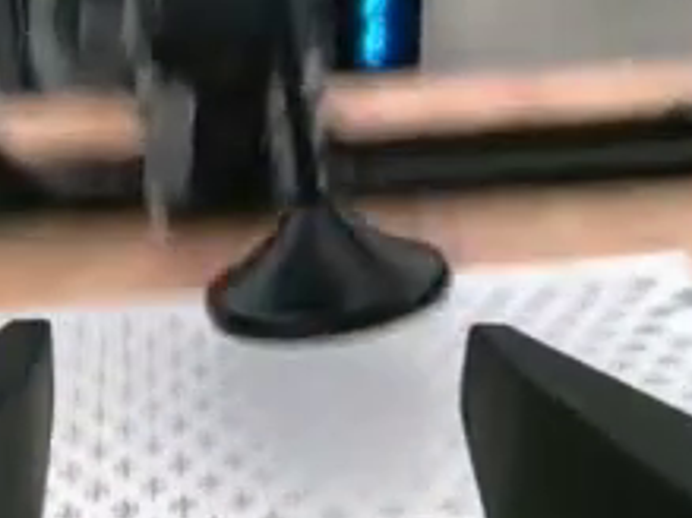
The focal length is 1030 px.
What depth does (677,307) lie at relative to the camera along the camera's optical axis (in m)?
0.349

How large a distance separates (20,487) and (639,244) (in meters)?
0.611

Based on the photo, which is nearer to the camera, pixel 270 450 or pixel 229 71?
pixel 270 450

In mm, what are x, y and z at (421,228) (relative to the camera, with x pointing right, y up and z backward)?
(46, 20, -682)

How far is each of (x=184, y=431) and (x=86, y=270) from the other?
0.357m

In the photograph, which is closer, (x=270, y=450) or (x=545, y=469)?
(x=545, y=469)

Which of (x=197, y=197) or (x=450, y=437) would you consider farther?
(x=197, y=197)

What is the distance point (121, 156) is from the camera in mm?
731

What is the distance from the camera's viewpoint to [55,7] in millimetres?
2864

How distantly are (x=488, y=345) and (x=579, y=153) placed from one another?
65.4cm

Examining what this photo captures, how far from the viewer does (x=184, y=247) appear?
0.659m

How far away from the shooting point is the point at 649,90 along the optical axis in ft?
2.730

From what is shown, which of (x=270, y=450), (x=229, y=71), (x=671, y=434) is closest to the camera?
(x=671, y=434)

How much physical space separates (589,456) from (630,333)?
26.2cm

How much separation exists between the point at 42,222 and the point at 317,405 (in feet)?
1.405

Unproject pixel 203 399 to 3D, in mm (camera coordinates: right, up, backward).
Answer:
(-44, -43, -315)

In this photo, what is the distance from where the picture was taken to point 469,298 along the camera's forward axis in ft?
1.163

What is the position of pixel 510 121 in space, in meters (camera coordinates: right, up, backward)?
(0.117, 0.102, -0.778)

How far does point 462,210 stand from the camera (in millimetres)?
701

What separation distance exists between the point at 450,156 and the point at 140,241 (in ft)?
0.744

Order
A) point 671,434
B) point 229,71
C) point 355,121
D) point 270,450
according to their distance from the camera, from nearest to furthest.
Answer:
point 671,434
point 270,450
point 229,71
point 355,121

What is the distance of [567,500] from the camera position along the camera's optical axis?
0.294 feet

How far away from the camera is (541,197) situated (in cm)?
71.3
